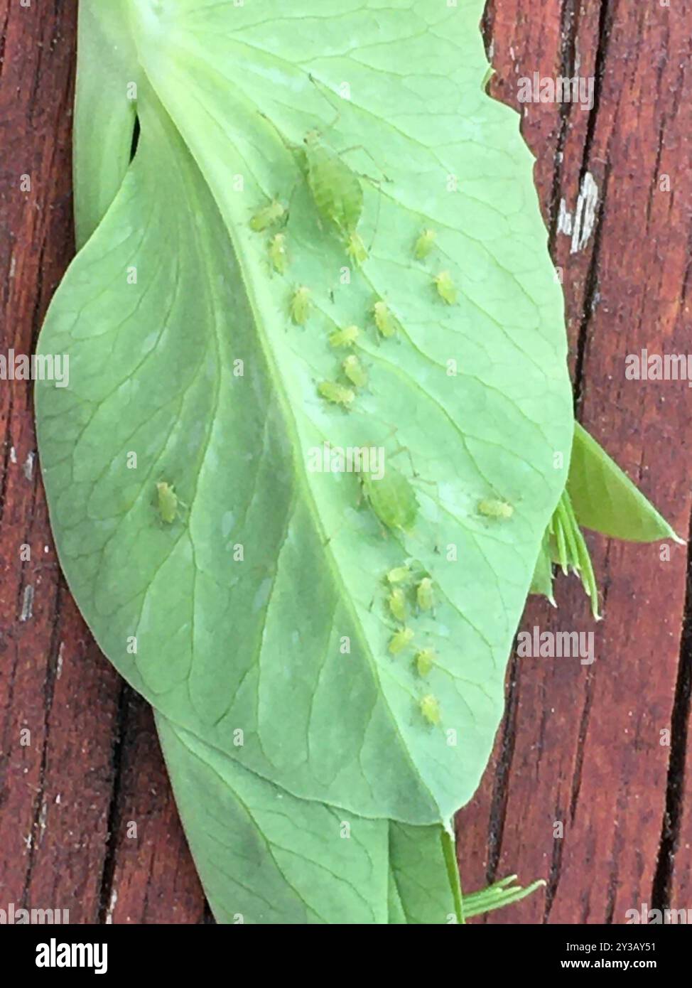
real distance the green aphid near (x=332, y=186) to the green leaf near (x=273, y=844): 25 mm
